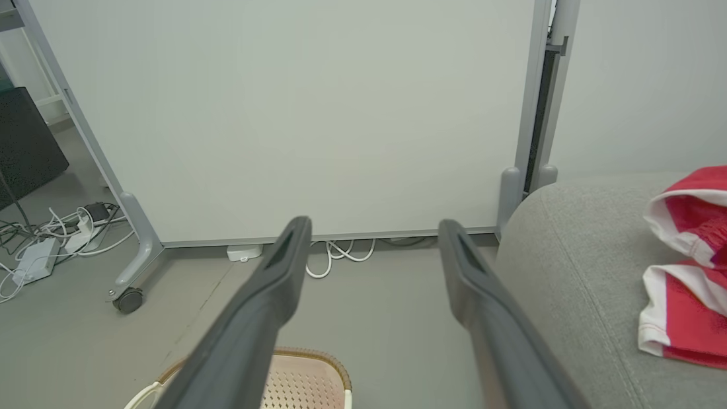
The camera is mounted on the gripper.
Q: does the camera sit more than 12in from the point at (110, 125)
1) Yes
2) No
A: 1
Q: Camera-to-point at (437, 119) range?
1) 47.2in
2) 14.9in
3) 26.5in
A: 3
Q: Is the point at (125, 150) located more distant from the camera compared to the point at (619, 216)?
1) No
2) Yes
A: 2
Q: Given the point at (74, 254) and the point at (616, 381), return the one farther from the camera.
1) the point at (74, 254)
2) the point at (616, 381)
A: 1
Q: What's the depth of the point at (694, 261) in this frame?
1) 9.6in
2) 14.6in
3) 22.3in
A: 1
Q: How far off is the point at (110, 125) from the point at (694, 261)?
1) 39.9in
2) 117.4in
3) 68.5in
A: 1
